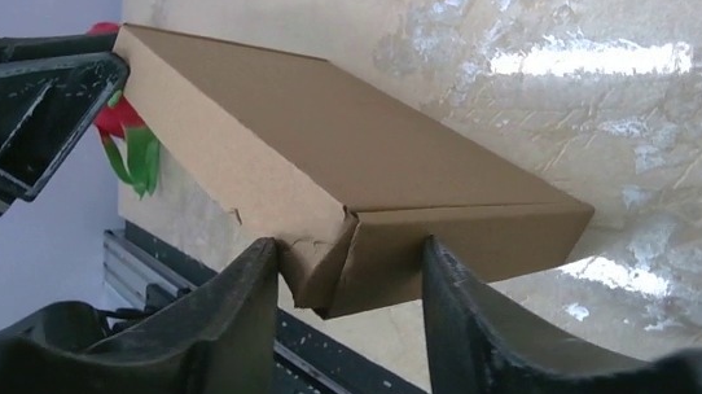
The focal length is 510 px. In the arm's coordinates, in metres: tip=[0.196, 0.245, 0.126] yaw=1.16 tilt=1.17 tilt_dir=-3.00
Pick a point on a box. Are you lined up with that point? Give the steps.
Box: pixel (324, 165)
Going straight down, the gripper lands at: (351, 250)
Error right in the image: about -0.008 m
Error up in the image: about 0.025 m
Image right, in the arm's axes = (cos(yaw), sin(yaw)) = (cos(1.16), sin(1.16)) = (0.399, 0.917)
Image up, in the arm's axes = (-sin(yaw), cos(yaw)) = (-0.917, 0.399)
Move = error right * image right + error up * image up = -0.008 * (0.399, 0.917) + 0.025 * (-0.917, 0.399) = (-0.026, 0.003) m
New position = tip + move = (0.196, 0.245) + (-0.026, 0.003) = (0.170, 0.248) m
Distance to move = sqrt((-0.026)^2 + 0.003^2) = 0.026 m
Lined up (within 0.02 m)? 0.026 >= 0.02, so no
